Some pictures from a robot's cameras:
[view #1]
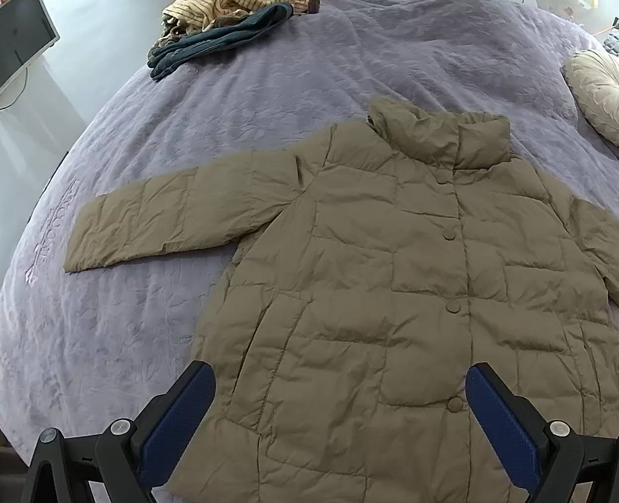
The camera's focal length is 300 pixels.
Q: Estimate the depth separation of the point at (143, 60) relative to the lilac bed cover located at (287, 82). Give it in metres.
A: 0.682 metres.
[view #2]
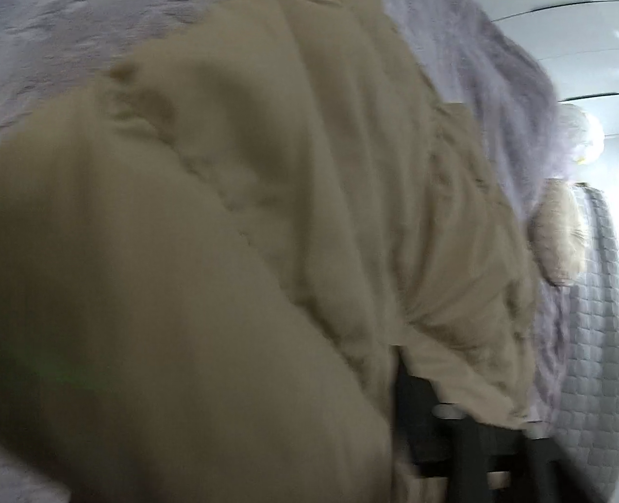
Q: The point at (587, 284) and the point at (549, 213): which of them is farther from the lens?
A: The point at (587, 284).
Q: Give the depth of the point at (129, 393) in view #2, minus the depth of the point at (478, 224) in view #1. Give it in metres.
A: -0.285 metres.
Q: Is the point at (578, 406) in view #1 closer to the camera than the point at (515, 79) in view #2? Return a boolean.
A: True
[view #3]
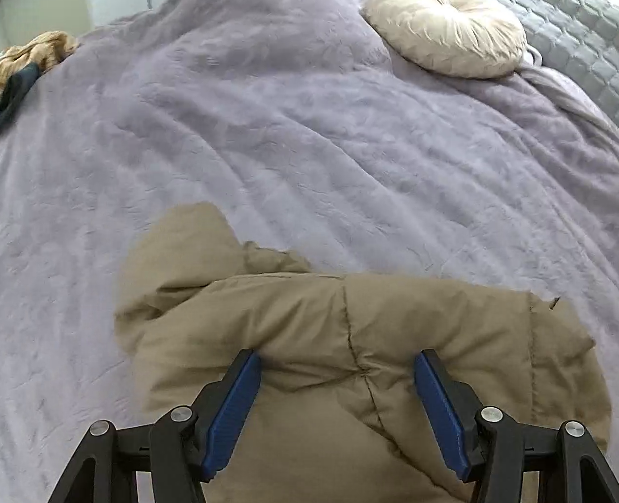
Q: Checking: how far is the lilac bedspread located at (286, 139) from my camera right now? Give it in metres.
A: 0.362 metres.
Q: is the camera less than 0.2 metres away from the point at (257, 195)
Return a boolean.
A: False
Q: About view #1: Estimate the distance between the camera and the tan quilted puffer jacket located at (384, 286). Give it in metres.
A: 0.306 metres.
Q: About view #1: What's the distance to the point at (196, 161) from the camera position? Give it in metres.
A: 0.488 metres.
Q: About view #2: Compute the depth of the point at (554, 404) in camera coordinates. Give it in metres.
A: 0.593 metres.
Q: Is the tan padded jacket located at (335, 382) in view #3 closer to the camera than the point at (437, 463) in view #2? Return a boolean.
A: False
